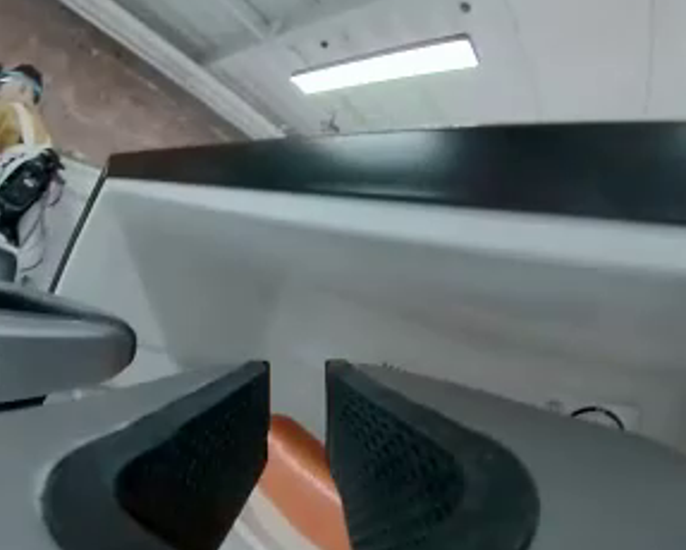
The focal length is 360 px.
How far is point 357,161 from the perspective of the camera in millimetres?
97

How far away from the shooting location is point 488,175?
0.247ft

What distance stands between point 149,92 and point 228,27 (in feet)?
2.795

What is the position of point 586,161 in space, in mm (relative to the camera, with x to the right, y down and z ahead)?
(49, -20, 64)

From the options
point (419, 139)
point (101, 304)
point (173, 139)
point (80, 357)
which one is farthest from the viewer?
point (173, 139)

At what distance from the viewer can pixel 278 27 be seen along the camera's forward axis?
75.83 inches

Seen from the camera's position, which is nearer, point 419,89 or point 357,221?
point 357,221

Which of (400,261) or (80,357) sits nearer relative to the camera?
(400,261)

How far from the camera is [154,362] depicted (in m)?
0.277

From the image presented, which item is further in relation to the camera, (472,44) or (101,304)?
(472,44)

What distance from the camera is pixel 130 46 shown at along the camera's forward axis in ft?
6.573

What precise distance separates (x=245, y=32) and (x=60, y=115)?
1.509 metres

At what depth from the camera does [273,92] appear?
9.573 ft

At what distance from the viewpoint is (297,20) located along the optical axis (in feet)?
6.007

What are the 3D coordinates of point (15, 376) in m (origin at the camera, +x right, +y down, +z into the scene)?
(-0.116, 0.044, 0.103)

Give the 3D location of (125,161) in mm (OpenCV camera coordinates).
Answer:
(-148, -73, 210)

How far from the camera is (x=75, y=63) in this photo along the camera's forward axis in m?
1.881

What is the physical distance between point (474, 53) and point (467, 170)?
1.815 m

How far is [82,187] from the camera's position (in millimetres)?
1505

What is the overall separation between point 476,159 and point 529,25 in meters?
2.184

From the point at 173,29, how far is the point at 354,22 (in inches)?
67.41

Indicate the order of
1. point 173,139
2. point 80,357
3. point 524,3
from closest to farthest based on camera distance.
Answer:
1. point 80,357
2. point 524,3
3. point 173,139

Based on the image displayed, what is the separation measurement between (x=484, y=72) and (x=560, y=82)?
0.491 meters
